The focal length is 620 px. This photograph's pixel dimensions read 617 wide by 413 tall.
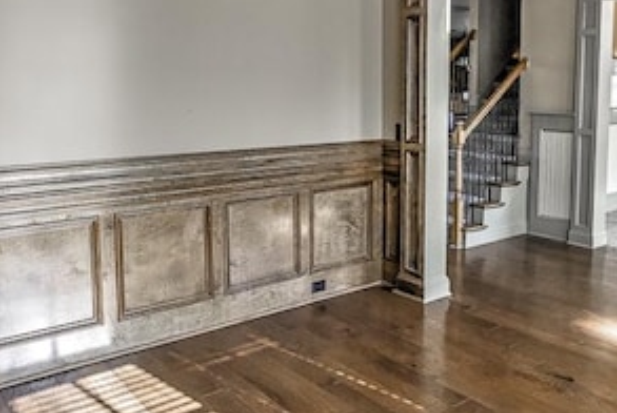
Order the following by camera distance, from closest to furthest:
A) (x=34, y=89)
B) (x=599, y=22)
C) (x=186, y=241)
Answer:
1. (x=34, y=89)
2. (x=186, y=241)
3. (x=599, y=22)

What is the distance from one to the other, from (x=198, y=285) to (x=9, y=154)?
1.32m

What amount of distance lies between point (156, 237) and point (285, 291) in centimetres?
101

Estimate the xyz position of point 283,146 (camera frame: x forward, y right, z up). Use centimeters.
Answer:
(409, -16, 41)

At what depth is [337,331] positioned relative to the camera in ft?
12.7

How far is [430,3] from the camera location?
4.07 metres

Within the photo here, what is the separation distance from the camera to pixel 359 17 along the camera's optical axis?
4.32 m

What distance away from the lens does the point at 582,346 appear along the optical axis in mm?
3588

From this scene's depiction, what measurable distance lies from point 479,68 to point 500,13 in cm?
70

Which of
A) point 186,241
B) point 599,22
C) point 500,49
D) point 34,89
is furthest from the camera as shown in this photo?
point 500,49

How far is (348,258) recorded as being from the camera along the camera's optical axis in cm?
455

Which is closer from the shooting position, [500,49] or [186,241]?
[186,241]

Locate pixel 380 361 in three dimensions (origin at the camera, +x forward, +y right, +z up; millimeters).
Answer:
(3451, 393, -818)

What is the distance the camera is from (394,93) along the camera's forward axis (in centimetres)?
444

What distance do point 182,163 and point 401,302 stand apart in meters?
1.80

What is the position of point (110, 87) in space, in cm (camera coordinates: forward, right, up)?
(332, -106, 65)

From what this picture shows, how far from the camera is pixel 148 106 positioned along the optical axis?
137 inches

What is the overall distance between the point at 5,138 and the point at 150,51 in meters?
0.87

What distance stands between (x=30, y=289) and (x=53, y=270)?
0.14 m

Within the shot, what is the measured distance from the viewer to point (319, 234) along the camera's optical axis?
4365mm

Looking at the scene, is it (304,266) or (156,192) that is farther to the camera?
(304,266)

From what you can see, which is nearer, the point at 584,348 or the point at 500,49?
the point at 584,348

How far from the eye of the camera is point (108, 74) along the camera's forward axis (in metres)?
3.30
